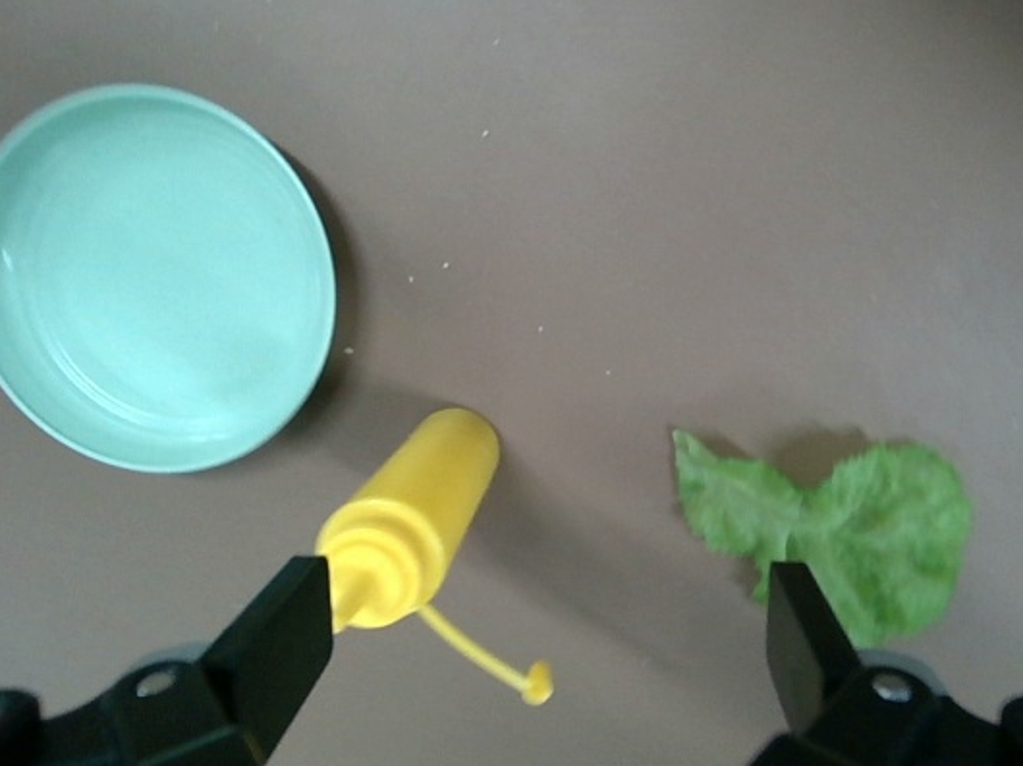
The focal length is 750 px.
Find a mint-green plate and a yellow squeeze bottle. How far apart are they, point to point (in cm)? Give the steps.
Mint-green plate: at (161, 273), depth: about 39.8 cm
Yellow squeeze bottle: at (392, 543), depth: about 26.2 cm
Offset across the image: about 19.2 cm
Depth offset = 39.8 - 26.2 = 13.6 cm
Distance = sqrt(offset across the image^2 + depth offset^2) = sqrt(19.2^2 + 13.6^2) = 23.5 cm
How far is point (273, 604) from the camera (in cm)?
12.8
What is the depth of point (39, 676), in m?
0.438
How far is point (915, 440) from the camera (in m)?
0.395
